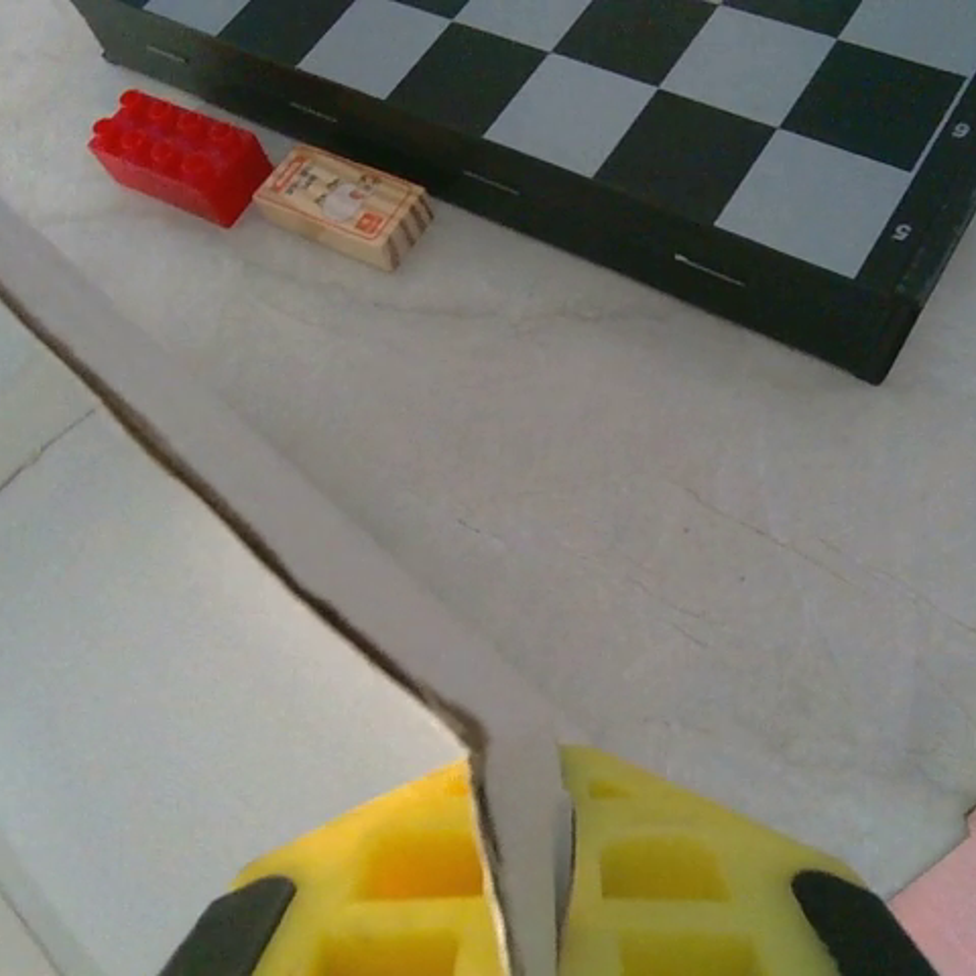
### Suppose the little red block @ (163, 151) stays put and the small wooden block @ (362, 212) gets nudged away from it. Seen from the camera, does the small wooden block @ (362, 212) slide right or left?
[A] left
[B] right
B

### Of the little red block @ (163, 151) or the small wooden block @ (362, 212), which one would someone be wrong to call the one on the left in this photo?
[A] the small wooden block
[B] the little red block
A

